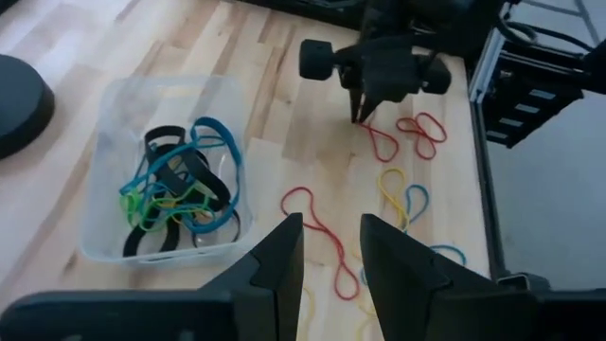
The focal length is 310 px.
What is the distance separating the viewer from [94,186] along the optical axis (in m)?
0.340

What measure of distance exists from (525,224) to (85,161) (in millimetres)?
1613

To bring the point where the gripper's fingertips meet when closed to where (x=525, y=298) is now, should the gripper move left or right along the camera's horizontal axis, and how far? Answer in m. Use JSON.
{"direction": "right", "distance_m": 0.017}

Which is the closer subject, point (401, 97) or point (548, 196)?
point (401, 97)

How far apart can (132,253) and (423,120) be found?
41.6 centimetres

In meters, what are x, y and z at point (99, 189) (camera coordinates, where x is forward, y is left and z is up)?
(0.339, 0.229, -0.018)

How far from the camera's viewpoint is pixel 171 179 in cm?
30.8

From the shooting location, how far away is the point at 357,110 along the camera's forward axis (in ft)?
1.372

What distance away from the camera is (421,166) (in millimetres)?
420

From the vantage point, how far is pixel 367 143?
426 millimetres

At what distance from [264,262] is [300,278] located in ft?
0.086

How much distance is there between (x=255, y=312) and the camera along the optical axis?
4.2cm

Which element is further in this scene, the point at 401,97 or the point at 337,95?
the point at 337,95

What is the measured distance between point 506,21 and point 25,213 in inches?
26.86

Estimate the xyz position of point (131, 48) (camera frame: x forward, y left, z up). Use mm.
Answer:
(447, 257, 184)

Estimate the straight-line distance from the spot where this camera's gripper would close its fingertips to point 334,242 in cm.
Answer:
24.8

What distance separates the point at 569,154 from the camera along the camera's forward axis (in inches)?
63.45

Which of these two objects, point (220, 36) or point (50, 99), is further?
point (220, 36)

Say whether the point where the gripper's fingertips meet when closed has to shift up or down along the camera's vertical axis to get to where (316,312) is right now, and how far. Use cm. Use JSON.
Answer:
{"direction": "down", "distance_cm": 12.2}

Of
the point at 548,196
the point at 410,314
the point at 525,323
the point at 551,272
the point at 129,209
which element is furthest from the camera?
the point at 548,196

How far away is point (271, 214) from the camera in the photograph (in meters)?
0.355

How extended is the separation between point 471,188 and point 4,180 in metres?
0.556

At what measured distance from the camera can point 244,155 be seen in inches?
15.26

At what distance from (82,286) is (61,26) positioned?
39.1cm

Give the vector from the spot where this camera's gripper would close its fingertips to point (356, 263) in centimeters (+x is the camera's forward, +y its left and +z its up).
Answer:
(23.1, -4.6, -8.1)

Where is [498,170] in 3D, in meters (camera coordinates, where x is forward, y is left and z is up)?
(1.481, -0.939, 0.012)

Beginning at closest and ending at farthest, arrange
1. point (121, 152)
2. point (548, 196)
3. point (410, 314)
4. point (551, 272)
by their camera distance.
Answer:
point (410, 314), point (121, 152), point (551, 272), point (548, 196)
